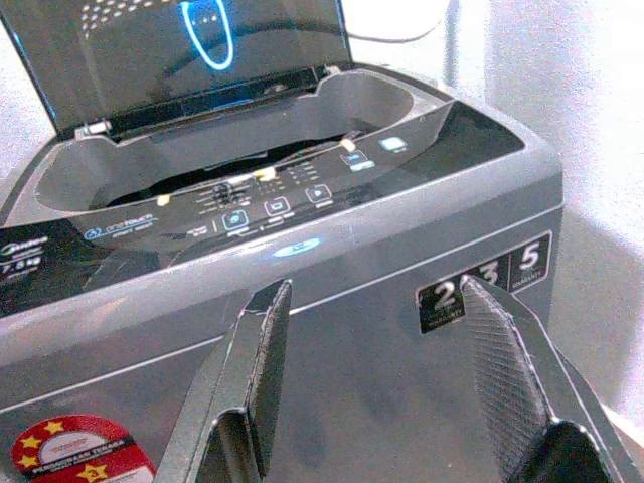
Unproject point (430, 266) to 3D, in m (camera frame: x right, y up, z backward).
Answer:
(0.079, -0.018, -0.313)

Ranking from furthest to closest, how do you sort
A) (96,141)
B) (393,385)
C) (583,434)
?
(96,141)
(393,385)
(583,434)

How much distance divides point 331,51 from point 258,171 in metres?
0.348

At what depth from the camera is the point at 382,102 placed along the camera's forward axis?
0.534 m

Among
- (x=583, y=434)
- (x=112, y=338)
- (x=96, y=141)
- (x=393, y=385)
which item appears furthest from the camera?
(x=96, y=141)

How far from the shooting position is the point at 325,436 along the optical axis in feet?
1.168

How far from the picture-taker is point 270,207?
0.305m

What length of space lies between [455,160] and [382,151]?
58mm

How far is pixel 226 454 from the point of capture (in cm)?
6.8

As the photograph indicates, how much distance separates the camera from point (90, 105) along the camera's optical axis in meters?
0.533

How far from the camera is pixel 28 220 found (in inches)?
13.52

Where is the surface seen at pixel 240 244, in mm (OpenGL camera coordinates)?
(-58, -2, -284)

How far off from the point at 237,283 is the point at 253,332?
0.197m

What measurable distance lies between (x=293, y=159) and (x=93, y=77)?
0.350m

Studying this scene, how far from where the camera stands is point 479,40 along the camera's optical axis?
81.5 cm

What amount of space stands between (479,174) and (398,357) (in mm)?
159

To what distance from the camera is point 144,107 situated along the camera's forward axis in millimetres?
558

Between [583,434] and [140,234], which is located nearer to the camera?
[583,434]

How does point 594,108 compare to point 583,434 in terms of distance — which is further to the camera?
point 594,108

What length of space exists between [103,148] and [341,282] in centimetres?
40.2

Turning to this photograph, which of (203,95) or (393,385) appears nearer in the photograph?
(393,385)

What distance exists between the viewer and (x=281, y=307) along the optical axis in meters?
0.096

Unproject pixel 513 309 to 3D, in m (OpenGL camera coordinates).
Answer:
(0.041, -0.015, -0.089)
